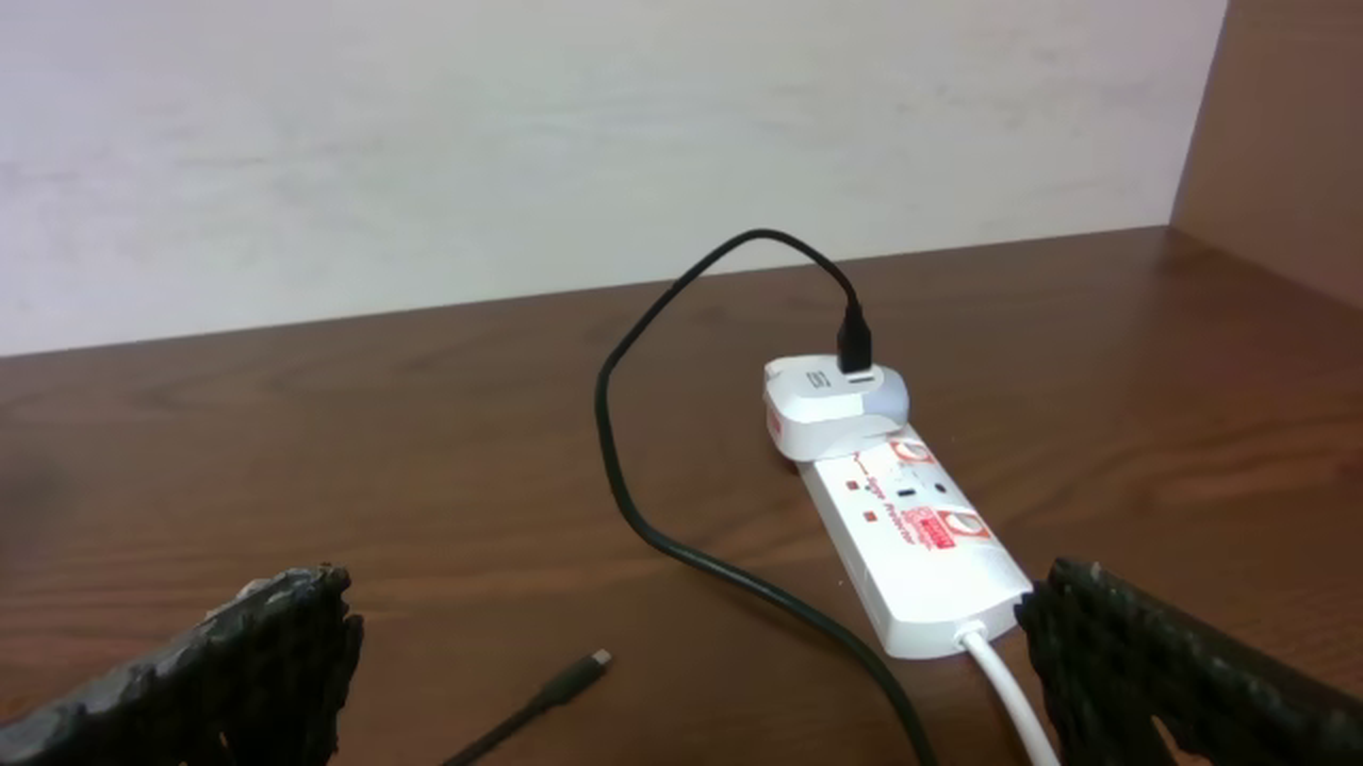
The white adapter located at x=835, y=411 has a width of 2.8 inches.
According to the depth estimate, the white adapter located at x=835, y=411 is 13.4 inches from the camera.
